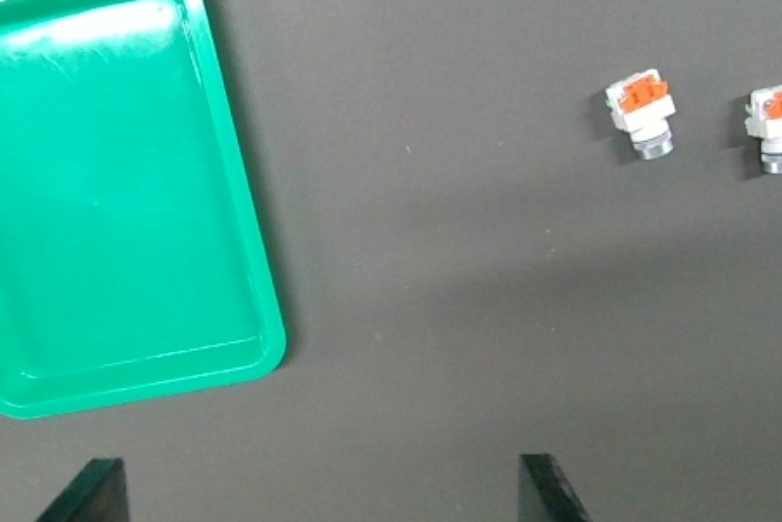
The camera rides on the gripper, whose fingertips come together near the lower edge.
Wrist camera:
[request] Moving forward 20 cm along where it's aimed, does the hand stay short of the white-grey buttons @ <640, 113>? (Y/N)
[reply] Y
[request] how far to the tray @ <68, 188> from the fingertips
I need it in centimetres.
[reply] 45
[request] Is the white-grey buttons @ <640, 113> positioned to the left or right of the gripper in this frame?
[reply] right
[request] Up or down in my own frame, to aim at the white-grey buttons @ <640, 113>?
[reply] up
